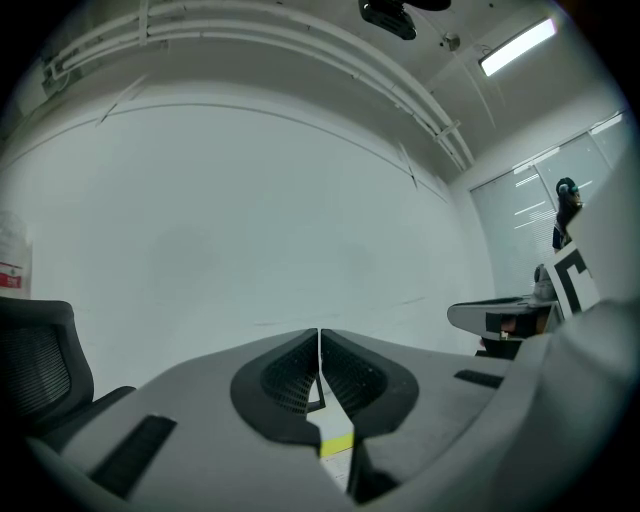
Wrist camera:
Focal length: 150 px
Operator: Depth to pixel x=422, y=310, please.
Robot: Its depth is about 32.2 inches.
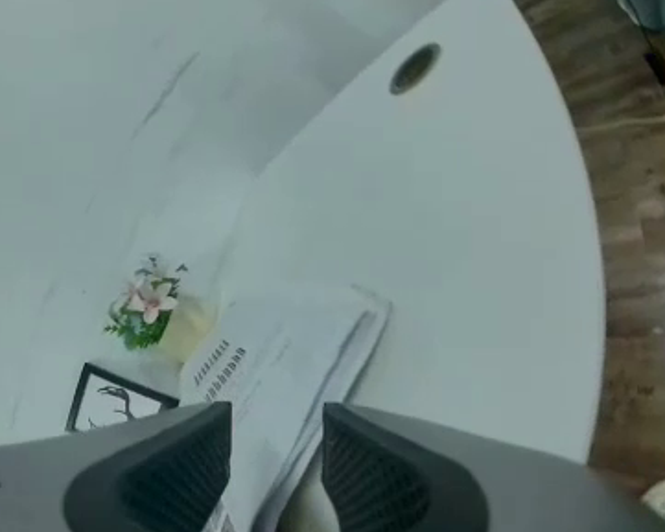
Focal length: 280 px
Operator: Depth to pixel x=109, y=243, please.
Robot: Its depth is about 17.6 inches.
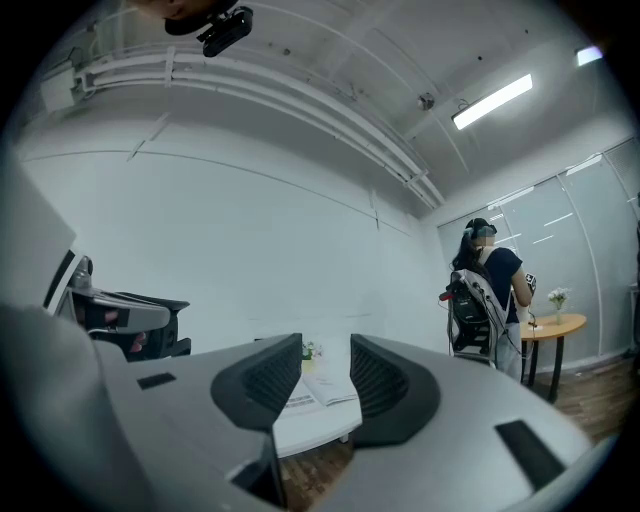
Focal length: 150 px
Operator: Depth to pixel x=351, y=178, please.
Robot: Its depth is about 69.9 inches.
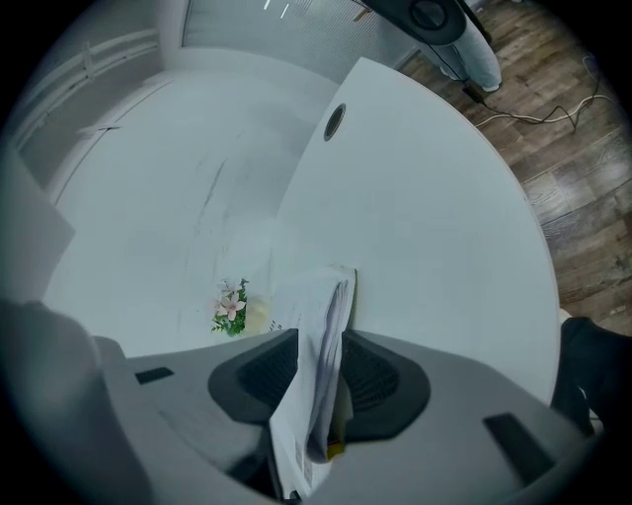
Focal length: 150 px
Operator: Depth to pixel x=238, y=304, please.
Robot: Its depth is about 13.3 inches.
